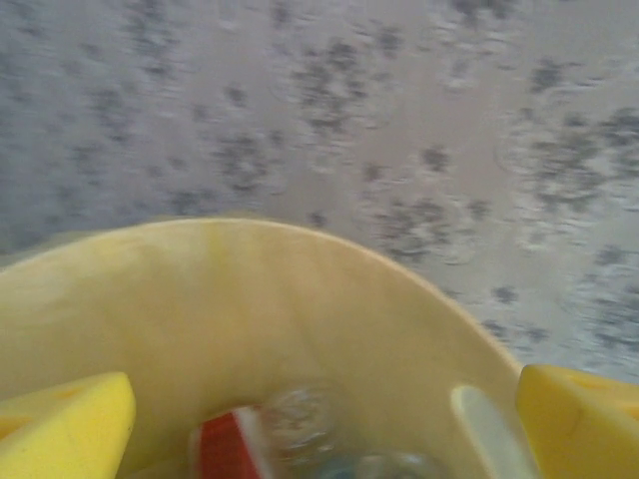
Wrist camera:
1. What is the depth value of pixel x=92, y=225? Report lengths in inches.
16.2 in
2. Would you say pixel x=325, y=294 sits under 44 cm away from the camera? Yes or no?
yes
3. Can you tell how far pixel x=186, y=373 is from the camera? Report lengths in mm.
262 mm
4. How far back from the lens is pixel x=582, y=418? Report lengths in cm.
7.2 cm
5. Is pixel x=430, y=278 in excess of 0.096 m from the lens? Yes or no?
yes
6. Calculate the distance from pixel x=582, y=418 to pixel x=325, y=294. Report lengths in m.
0.152 m
